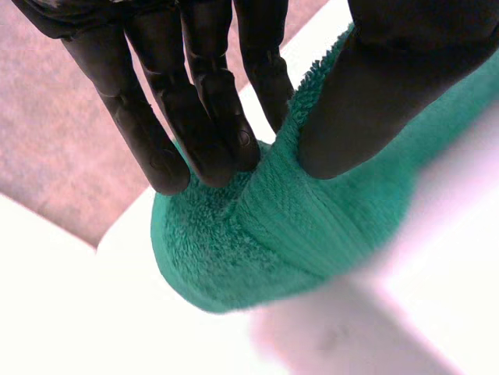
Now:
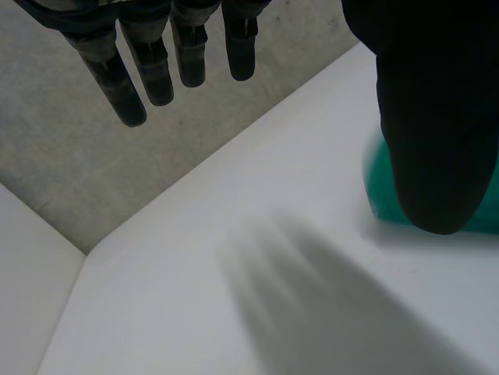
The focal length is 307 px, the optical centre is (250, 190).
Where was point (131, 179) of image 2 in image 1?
[128, 165]
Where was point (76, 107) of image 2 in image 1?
[60, 98]
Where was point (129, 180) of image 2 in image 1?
[125, 167]
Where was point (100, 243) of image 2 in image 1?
[107, 233]
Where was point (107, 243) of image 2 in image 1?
[116, 231]
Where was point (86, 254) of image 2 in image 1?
[95, 246]
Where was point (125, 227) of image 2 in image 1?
[130, 213]
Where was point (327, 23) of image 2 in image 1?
out of view
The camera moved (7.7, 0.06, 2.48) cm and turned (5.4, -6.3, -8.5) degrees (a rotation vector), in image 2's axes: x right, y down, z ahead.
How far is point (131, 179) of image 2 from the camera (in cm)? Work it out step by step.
Same point in image 1: (128, 165)
Lens distortion: small
Corrected for the turn = (128, 165) rotated by (-5.4, 6.3, 8.5) degrees = (169, 180)
Disparity in x = 169 - 131 = 38 px
Pixels from centre = 169 - 250 = -81 px
Depth = (focal length * move right - pixels from centre * move ahead) / disparity = (307 * 7.7 - (-81) * 2.48) / 38 = (2363.9 - (-200.88)) / 38 = 2564.78 / 38 = 67.5 cm
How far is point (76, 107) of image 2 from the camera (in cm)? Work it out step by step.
Same point in image 1: (60, 98)
Lens distortion: small
Corrected for the turn = (60, 98) rotated by (-5.4, 6.3, 8.5) degrees = (120, 111)
Disparity in x = 120 - 76 = 44 px
Pixels from centre = 120 - 250 = -130 px
Depth = (focal length * move right - pixels from centre * move ahead) / disparity = (307 * 7.7 - (-130) * 2.48) / 44 = (2363.9 - (-322.4)) / 44 = 2686.3 / 44 = 61.1 cm
